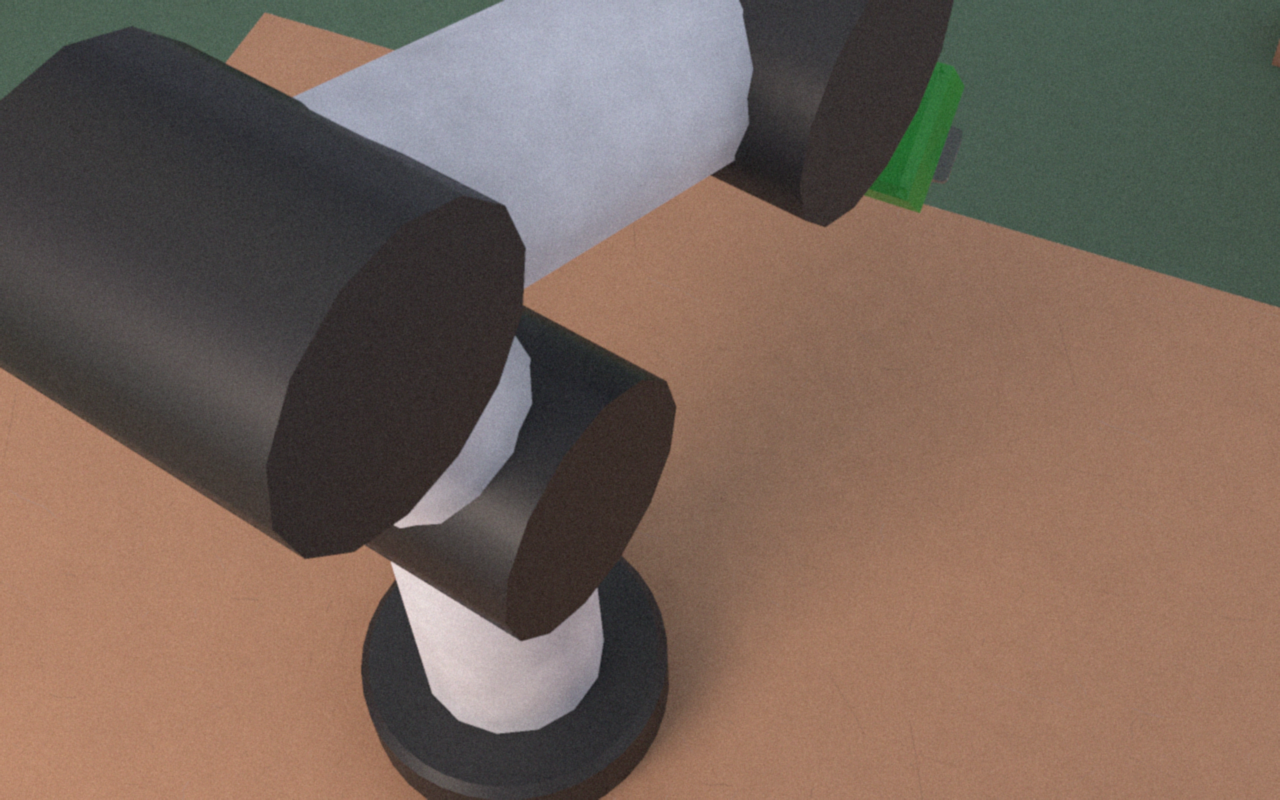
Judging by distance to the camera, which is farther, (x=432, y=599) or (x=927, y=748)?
(x=927, y=748)

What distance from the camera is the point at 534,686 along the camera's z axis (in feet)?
2.23

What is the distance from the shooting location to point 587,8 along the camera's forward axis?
49.7cm

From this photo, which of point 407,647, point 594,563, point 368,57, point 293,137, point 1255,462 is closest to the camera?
point 293,137

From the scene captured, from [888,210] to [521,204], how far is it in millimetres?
479

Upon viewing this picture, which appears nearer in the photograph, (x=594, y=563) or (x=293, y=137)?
(x=293, y=137)

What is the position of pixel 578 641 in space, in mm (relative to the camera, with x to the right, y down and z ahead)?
(-24, 95, 682)

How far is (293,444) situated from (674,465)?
441 millimetres

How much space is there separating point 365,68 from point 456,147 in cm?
4.2

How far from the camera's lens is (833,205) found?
572mm

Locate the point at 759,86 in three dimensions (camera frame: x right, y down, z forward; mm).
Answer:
(36, -95, 524)

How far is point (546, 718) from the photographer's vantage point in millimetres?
709

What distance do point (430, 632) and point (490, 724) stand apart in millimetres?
71

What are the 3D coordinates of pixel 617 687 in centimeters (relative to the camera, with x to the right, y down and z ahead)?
(-0.9, 12.0, 72.2)

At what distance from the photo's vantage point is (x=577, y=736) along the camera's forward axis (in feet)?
2.33

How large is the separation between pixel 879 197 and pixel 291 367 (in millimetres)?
395

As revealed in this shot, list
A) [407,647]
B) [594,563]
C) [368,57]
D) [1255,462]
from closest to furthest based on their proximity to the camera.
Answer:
[594,563] → [407,647] → [1255,462] → [368,57]

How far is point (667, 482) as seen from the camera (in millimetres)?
819

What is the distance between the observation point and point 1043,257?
0.89 m

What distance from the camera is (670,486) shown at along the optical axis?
81.8 cm

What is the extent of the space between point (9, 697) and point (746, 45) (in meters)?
0.46

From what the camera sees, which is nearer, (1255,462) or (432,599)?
(432,599)

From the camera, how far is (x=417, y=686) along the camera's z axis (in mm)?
725
